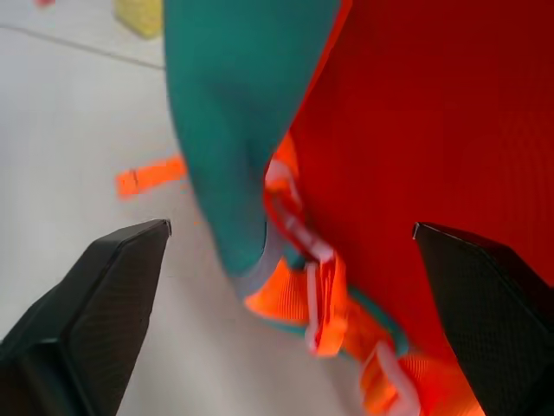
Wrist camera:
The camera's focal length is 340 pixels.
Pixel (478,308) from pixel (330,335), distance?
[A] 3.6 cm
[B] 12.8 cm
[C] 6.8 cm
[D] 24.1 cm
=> C
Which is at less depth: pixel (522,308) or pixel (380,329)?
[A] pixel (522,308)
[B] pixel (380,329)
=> A
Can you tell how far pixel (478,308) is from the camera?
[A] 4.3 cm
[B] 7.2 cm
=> B
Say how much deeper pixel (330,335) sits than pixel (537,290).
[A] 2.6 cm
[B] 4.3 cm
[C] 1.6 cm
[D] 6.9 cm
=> D
